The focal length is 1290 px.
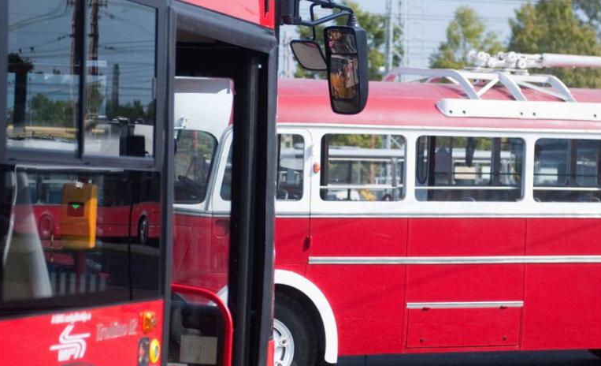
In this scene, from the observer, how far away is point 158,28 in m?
5.25

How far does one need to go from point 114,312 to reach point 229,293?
1.37 meters

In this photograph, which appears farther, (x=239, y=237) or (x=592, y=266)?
(x=592, y=266)

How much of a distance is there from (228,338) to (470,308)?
18.9 feet

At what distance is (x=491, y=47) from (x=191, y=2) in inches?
1765

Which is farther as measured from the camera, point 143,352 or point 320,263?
point 320,263

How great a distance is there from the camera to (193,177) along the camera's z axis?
6.87 metres

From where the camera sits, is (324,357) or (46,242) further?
(324,357)

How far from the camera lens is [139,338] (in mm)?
5161

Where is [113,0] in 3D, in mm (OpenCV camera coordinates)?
(-708, -689, 4917)

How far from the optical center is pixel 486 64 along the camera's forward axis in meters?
13.4

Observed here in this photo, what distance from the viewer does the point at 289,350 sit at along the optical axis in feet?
36.7

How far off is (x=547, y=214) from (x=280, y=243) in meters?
2.56

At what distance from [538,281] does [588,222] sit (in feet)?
2.45

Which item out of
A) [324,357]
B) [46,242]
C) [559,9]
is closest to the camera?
[46,242]

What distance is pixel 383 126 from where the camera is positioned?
11533mm

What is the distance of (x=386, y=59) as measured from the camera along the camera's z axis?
4278cm

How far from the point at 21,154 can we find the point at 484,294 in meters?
7.80

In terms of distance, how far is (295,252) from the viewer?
1121 cm

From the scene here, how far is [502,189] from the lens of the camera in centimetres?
1180

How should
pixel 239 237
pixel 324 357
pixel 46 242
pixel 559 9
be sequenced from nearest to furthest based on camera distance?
pixel 46 242, pixel 239 237, pixel 324 357, pixel 559 9

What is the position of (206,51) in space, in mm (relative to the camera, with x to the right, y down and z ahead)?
(-467, -655, 6481)

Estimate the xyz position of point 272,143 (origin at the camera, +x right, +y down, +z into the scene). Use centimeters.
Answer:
(-14, -20, 640)
